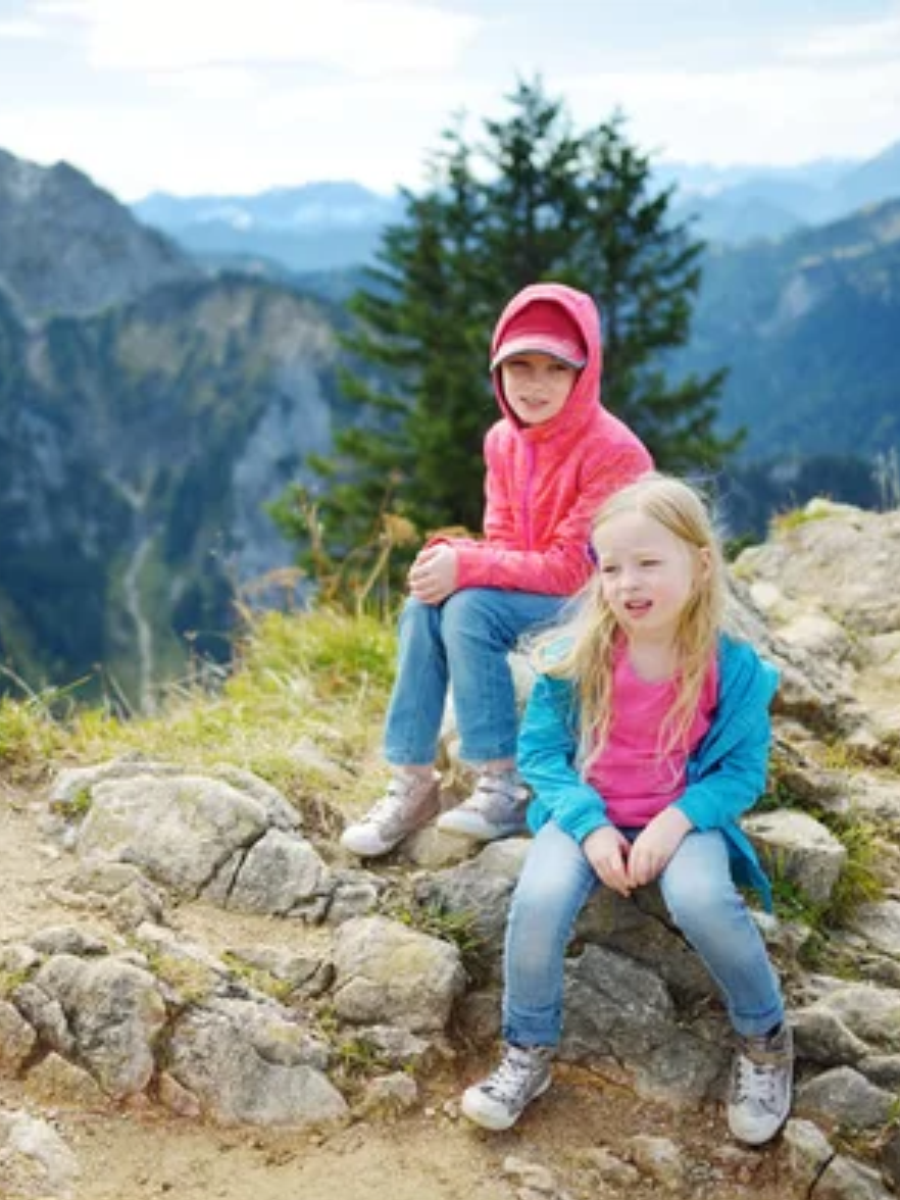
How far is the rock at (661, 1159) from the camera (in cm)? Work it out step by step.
Edge pixels: (627, 1140), (687, 1182)
Actual span ~ 25.2 cm
Span in pixels = sqrt((687 - 627)**2 + (1182 - 1140)**2) = 73 px
Focal length ~ 1140 px
Distance from the camera = focal length * actual span / span in pixels = 1140 * 25.2 / 73 = 393.5 cm
